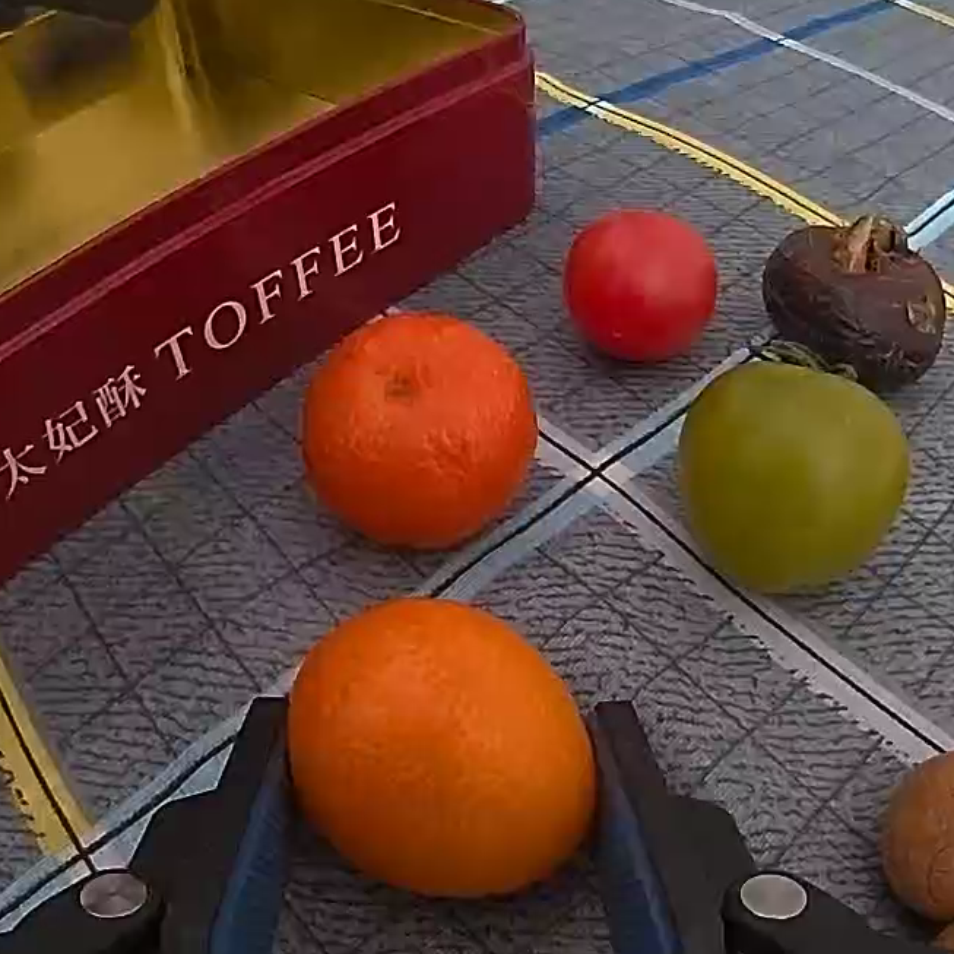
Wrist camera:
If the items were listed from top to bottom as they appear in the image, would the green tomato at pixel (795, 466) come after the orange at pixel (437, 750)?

no

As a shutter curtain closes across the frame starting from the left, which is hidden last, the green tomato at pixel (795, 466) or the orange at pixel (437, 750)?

the green tomato

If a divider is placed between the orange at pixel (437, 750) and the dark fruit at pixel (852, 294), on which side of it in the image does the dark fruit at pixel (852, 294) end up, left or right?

right

